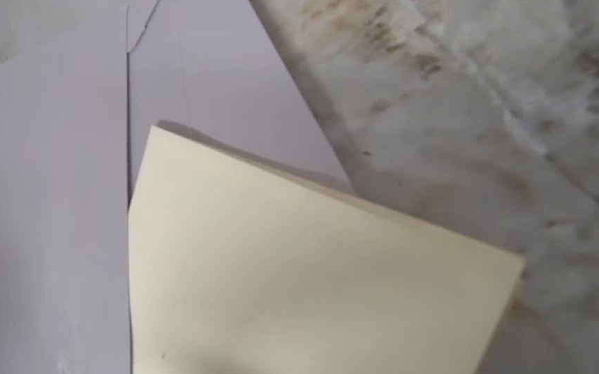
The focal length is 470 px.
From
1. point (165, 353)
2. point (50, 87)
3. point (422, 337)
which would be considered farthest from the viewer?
point (50, 87)

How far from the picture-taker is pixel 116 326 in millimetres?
129

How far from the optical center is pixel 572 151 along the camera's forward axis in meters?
0.102

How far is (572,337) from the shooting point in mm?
98

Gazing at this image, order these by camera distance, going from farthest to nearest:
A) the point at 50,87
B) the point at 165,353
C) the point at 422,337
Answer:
the point at 50,87 → the point at 165,353 → the point at 422,337

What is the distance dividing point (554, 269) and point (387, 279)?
31 millimetres

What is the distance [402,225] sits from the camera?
0.108 m

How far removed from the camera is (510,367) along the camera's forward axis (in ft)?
0.329

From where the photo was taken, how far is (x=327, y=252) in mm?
111

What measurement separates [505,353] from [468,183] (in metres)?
0.033

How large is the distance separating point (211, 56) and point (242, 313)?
0.212ft

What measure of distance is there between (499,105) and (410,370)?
2.13 inches

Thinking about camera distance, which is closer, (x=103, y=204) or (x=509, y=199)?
(x=509, y=199)

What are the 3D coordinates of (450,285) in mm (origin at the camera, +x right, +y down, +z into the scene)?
(30, 20, 102)

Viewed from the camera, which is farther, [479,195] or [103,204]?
[103,204]

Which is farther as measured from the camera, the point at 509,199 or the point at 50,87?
the point at 50,87

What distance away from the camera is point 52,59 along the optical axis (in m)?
0.147

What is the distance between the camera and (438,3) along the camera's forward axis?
0.370ft

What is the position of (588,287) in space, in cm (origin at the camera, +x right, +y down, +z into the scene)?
(5.3, 1.9, 9.8)

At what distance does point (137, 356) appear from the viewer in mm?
126

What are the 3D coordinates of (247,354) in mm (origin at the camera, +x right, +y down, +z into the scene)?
(-13, 40, 113)

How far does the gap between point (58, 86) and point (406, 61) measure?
10.6 centimetres

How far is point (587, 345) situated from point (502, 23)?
0.202 ft
